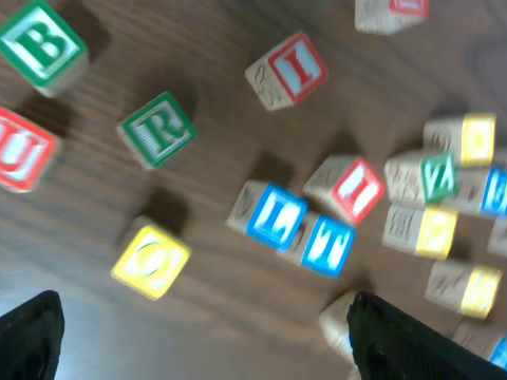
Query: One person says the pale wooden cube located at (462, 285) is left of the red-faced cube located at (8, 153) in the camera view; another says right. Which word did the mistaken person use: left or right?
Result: left
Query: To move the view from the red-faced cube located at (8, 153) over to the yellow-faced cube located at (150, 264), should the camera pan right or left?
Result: right
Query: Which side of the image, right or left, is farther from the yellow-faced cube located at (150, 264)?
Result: right
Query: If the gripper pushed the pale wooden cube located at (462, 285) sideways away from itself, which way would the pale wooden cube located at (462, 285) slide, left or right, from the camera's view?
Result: right
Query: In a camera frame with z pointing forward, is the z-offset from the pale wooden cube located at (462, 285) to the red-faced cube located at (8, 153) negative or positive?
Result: negative
